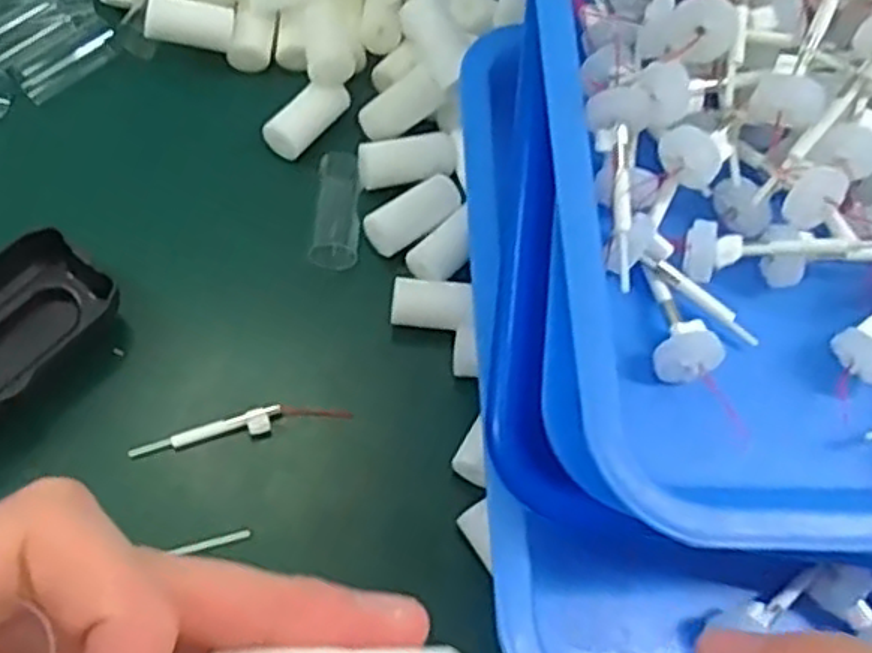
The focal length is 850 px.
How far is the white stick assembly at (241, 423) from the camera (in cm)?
34.1
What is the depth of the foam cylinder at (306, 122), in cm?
39.8
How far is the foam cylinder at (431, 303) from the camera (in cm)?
35.6
